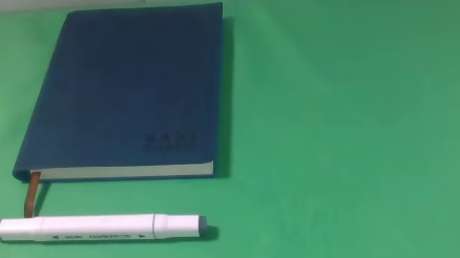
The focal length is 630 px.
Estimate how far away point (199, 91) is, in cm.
53.8
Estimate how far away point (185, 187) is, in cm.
48.9
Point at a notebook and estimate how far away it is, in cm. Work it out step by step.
Position in the image: (126, 108)
Edge pixels: (39, 94), (219, 89)
Apparent size = √((219 − 39)² + (94 − 89)²) = 180 px
Actual size ≈ 15.8 cm
Depth = focal length × actual size ÷ apparent size = 630 × 15.8 ÷ 180 = 55.3 cm
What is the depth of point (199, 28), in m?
0.602
